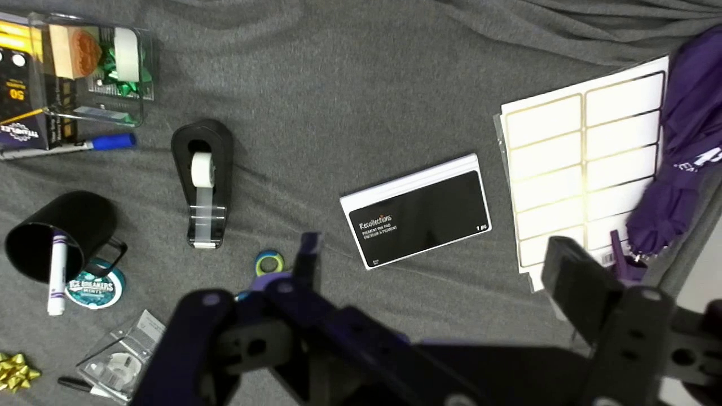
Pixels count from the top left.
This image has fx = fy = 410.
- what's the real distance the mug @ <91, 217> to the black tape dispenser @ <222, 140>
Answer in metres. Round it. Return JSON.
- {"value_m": 0.19}
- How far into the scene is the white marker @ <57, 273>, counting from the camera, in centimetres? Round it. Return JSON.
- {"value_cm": 47}
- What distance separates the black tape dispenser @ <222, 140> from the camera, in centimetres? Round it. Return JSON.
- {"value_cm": 49}
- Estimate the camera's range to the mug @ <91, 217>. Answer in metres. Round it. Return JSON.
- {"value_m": 0.51}
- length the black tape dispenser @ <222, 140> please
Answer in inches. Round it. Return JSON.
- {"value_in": 6}
